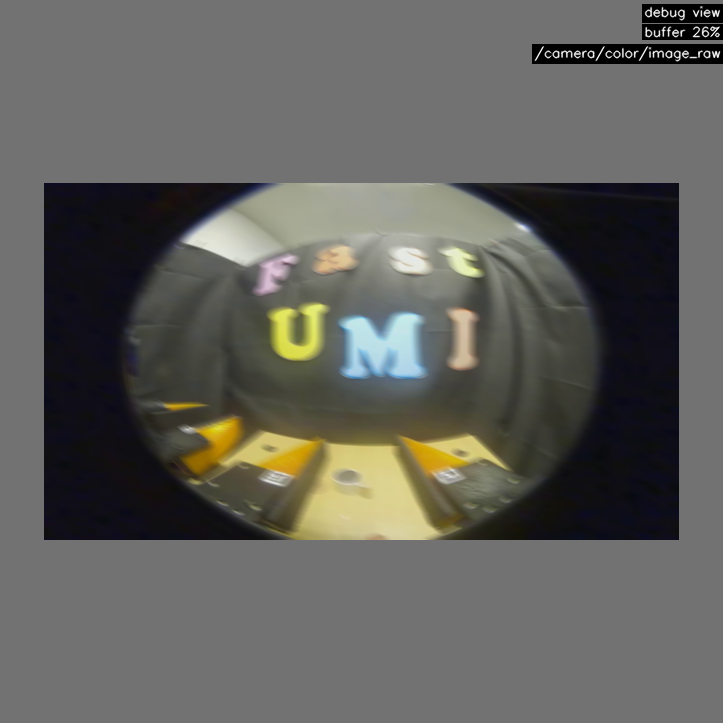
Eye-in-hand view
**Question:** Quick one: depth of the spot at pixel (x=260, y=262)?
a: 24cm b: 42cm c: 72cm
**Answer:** c

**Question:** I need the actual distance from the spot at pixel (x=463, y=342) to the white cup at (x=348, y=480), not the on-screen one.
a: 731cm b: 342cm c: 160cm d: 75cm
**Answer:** d

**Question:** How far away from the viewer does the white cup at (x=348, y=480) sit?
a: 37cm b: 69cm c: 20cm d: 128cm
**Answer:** a

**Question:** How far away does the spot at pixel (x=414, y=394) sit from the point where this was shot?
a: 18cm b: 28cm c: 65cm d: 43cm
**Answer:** c

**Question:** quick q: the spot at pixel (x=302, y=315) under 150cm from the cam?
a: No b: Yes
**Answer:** b

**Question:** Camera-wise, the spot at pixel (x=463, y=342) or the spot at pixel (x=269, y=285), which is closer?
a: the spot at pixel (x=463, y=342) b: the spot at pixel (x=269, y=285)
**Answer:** a

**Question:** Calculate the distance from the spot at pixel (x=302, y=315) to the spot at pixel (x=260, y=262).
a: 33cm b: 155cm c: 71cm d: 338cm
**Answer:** c

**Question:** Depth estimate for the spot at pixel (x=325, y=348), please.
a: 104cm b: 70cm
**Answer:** b

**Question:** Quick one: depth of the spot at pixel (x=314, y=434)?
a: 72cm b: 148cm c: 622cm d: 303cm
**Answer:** a

